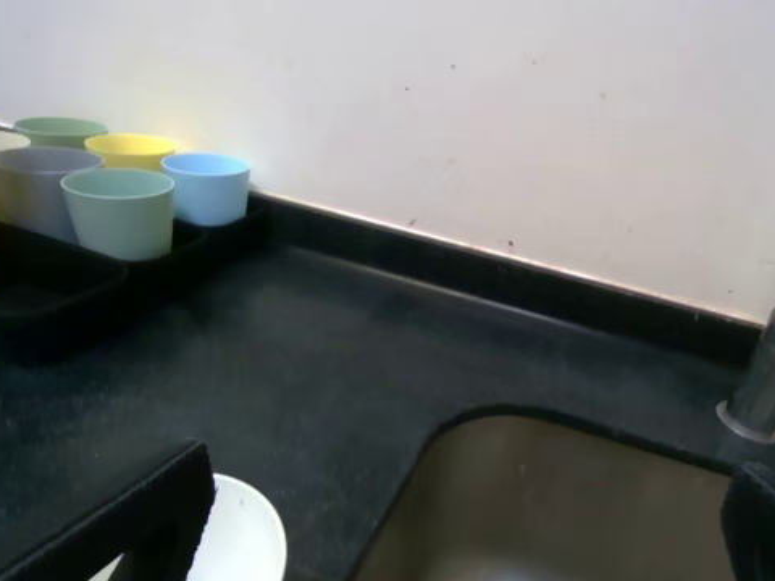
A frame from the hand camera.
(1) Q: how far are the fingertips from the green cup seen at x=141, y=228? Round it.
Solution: 41 centimetres
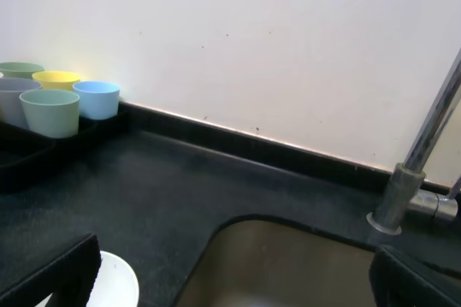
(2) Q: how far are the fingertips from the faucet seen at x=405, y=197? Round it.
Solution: 35 centimetres
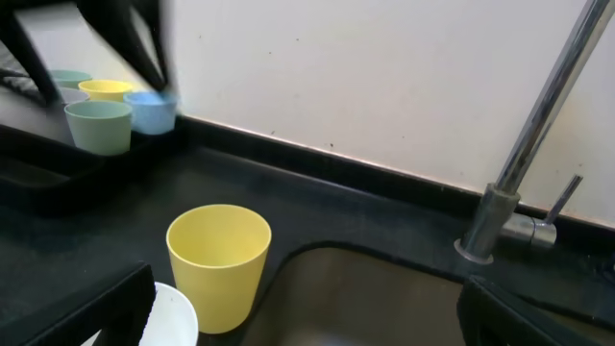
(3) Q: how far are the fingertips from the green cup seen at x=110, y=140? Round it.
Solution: 41 centimetres
